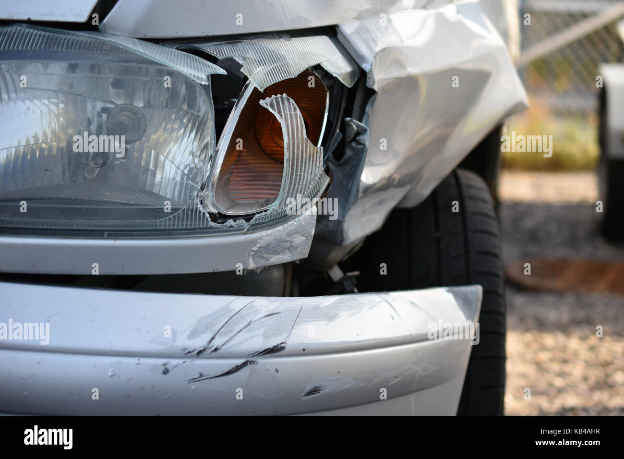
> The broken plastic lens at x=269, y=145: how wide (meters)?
About 0.118 meters, judging by the image.
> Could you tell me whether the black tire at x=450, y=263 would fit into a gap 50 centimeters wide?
yes
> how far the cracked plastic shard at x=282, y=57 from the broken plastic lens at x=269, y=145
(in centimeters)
They're about 9.9 centimeters apart.
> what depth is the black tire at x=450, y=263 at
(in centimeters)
138.8 centimeters.
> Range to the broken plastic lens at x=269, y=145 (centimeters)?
Depth: 104.3 centimeters.
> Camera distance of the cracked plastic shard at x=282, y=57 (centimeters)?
I'd say 100.8 centimeters.
